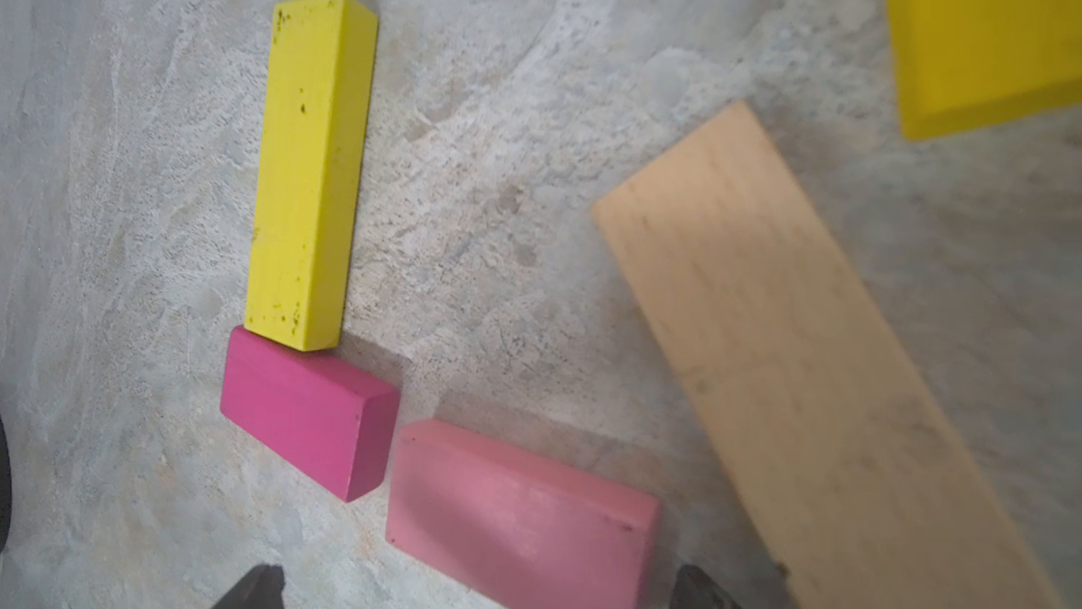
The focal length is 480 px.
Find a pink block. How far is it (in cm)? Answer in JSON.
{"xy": [543, 534], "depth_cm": 9.9}
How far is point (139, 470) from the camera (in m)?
0.223
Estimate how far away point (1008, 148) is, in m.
0.072
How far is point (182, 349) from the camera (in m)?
0.200
